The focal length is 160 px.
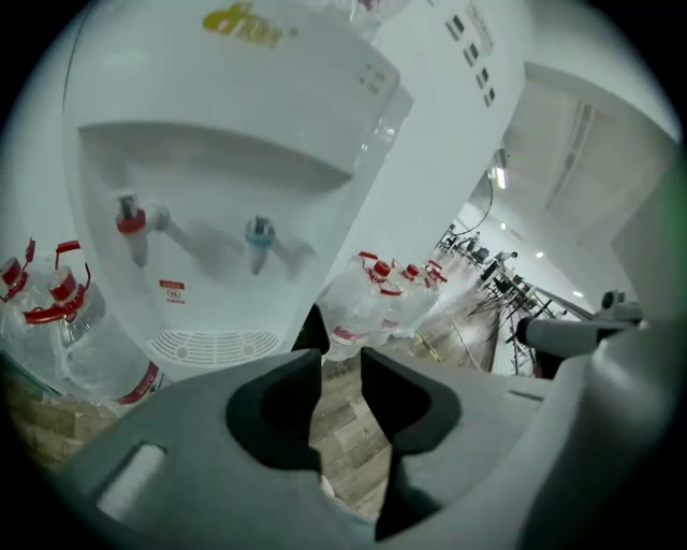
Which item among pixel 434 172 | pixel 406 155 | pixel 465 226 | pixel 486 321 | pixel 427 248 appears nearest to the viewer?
pixel 406 155

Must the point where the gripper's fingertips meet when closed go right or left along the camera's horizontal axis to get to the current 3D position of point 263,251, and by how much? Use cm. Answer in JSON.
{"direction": "left", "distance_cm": 7.8}

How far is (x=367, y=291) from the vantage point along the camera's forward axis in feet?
1.85

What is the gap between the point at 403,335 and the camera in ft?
3.52

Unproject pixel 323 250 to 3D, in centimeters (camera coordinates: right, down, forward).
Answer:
(-2.4, -2.4, 18.7)

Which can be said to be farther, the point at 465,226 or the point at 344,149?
the point at 465,226

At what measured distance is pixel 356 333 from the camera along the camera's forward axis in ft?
2.07

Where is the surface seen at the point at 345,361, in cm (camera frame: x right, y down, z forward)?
(0.5, 46.5, 77.5)

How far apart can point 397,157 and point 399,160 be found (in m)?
0.02

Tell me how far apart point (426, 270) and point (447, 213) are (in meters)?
0.36

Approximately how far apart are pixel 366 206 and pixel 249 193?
47.2cm

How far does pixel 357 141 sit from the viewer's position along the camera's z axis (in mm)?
114

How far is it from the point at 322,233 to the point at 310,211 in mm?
28

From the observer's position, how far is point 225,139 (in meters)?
0.08

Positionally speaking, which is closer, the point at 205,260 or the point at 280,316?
the point at 205,260

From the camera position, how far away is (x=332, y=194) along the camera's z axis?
0.15m

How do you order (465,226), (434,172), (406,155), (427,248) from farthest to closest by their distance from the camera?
(465,226), (427,248), (434,172), (406,155)

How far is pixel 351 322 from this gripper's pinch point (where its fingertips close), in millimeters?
483

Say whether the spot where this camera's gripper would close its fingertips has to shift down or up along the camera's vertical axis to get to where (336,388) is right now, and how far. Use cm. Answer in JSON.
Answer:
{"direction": "down", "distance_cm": 47.9}

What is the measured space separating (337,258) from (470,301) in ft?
9.52

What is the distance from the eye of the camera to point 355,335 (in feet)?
2.10

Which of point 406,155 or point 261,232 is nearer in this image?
point 261,232

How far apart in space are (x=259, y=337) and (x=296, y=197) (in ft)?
0.82

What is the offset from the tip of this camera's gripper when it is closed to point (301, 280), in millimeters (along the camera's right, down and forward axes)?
(-67, -41, 107)

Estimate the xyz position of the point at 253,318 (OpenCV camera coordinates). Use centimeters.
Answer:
(-15.2, 7.9, 24.7)

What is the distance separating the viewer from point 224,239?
150 millimetres

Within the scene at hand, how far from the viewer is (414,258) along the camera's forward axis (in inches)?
37.97
